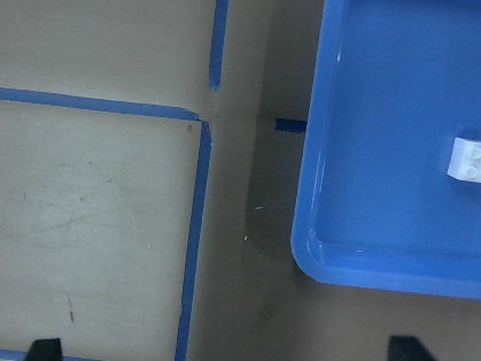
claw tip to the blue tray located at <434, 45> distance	0.358 metres.
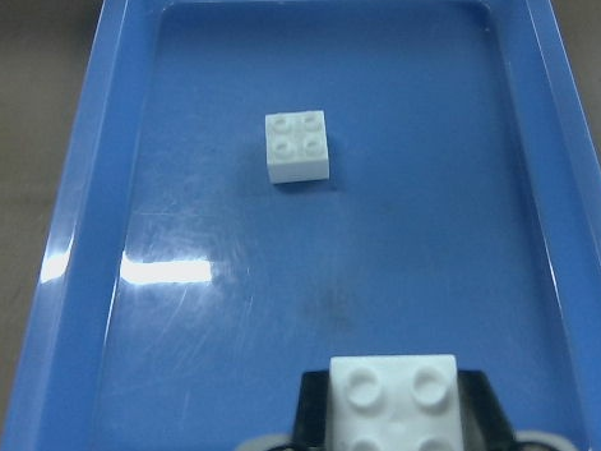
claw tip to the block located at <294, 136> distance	0.178 metres.
